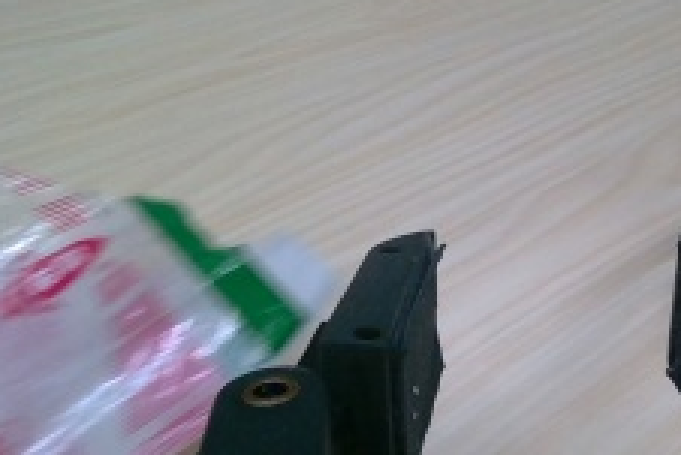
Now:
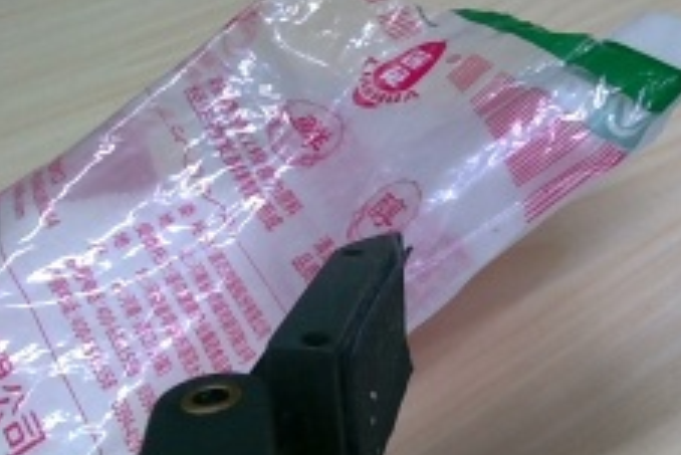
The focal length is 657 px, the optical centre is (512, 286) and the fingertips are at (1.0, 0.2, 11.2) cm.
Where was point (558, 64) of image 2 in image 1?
[200, 286]
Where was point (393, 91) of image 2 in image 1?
[36, 301]
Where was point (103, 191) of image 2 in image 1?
out of view
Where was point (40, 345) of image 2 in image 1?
out of view
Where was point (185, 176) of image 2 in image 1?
out of view
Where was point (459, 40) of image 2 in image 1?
[119, 241]
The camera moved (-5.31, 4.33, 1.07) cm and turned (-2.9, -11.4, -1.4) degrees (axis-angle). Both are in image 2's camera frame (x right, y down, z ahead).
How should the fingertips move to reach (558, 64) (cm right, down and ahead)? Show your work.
In image 1: (200, 286)
Lens distortion: small
Without the rotation = (200, 286) rotated by (2.9, 11.4, 1.4) degrees = (348, 248)
Shift in x = 348 - 558 = -210 px
Pixels from centre = 348 - 512 = -164 px
Depth = (focal length × move right - pixels from centre × move ahead) / shift = (657 × (-5.31) - (-164) × 1.07) / (-210) = (-3488.67 - (-175.48)) / (-210) = -3313.19 / (-210) = 15.8 cm
Right of the camera = (x - centre x) × depth / focal length = (558 - 512) × 15.8 / 657 = 1.1 cm
Down from the camera = (y - centre y) × depth / focal length = (64 - 286) × 15.8 / 657 = -5.3 cm
From the fingertips = (right, down, depth) - fingertips = (1.1, -5.3, 15.8) - (1.0, 0.2, 11.2) = (0.1, -5.5, 4.6) cm
Would closing now pinch that exact spot? no
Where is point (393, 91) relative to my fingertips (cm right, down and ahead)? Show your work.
In image 1: (36, 301)
Lens distortion: small
Without the rotation = (36, 301) rotated by (2.9, 11.4, 1.4) degrees = (212, 259)
Shift in x = 212 - 393 = -181 px
Pixels from centre = 212 - 512 = -300 px
Depth = (focal length × move right - pixels from centre × move ahead) / shift = (657 × (-5.31) - (-300) × 1.07) / (-181) = (-3488.67 - (-321)) / (-181) = -3167.67 / (-181) = 17.5 cm
Right of the camera = (x - centre x) × depth / focal length = (393 - 512) × 17.5 / 657 = -3.2 cm
Down from the camera = (y - centre y) × depth / focal length = (91 - 286) × 17.5 / 657 = -5.2 cm
From the fingertips = (right, down, depth) - fingertips = (-3.2, -5.2, 17.5) - (1.0, 0.2, 11.2) = (-4.2, -5.4, 6.3) cm
Would closing now pinch that exact spot? no
